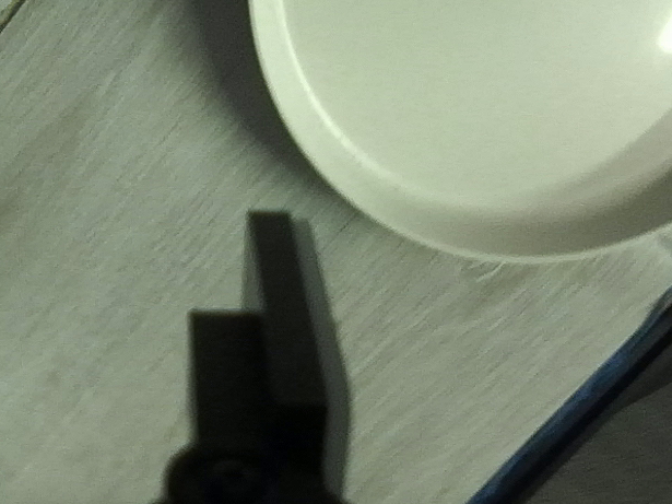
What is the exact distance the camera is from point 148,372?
1.669 feet

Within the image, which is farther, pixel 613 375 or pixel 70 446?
pixel 613 375

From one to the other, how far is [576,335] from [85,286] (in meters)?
0.223

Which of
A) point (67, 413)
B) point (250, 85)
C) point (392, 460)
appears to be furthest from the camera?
point (392, 460)

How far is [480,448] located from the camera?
0.564 metres

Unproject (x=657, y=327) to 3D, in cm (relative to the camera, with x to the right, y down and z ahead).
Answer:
(14.4, 3.5, 56.3)

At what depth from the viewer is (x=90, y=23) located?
449 mm

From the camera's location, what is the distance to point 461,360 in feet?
1.784

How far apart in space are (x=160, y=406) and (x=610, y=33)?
0.245 meters

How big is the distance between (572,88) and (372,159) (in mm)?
87

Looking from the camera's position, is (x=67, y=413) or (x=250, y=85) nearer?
(x=250, y=85)

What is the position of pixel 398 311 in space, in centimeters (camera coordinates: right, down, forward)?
(2.6, 2.6, 52.7)

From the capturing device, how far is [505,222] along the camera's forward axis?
0.514 m

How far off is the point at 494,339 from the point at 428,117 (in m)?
0.112

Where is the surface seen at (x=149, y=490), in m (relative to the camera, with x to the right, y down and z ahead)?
(-0.085, 0.109, 0.531)

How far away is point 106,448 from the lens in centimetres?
51.9

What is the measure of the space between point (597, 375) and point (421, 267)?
0.346 feet

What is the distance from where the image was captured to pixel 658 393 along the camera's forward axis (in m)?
0.570

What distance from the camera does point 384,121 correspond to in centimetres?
48.9

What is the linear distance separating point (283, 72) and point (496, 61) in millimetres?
91

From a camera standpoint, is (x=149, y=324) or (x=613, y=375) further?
(x=613, y=375)

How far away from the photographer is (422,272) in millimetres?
523

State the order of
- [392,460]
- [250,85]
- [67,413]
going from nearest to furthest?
[250,85] < [67,413] < [392,460]
